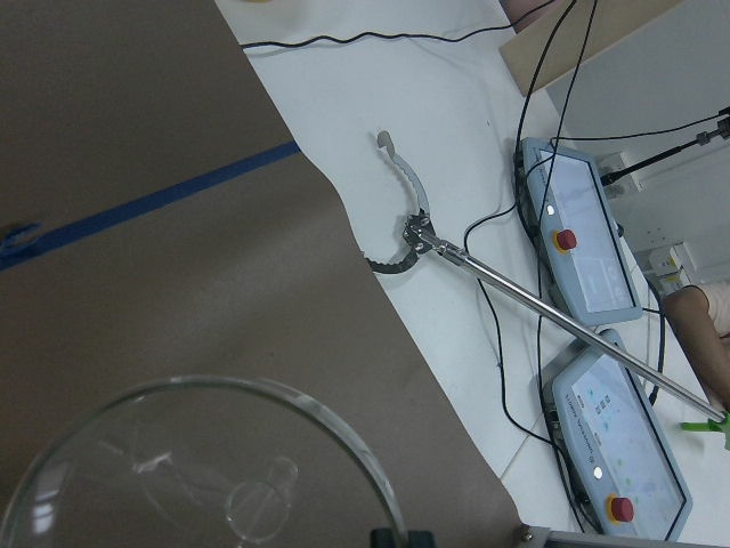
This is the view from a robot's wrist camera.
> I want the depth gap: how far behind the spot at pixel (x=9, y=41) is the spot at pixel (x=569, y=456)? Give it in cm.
35
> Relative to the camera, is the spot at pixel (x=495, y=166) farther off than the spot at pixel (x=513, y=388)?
Yes.
